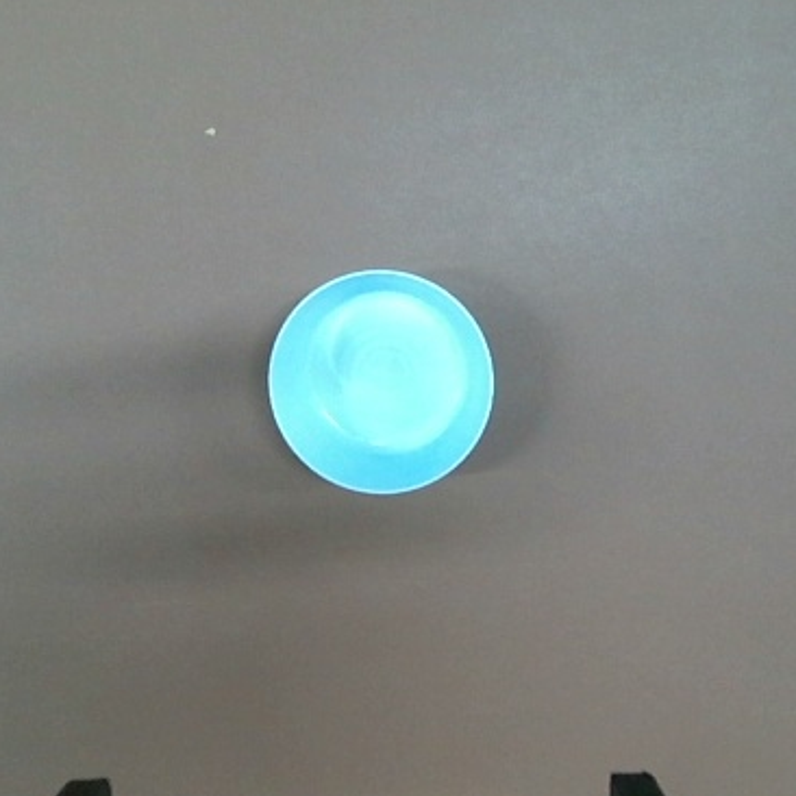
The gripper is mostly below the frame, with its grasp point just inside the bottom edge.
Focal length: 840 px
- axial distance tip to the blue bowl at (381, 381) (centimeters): 33.7
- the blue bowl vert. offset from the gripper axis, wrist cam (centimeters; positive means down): -8.1
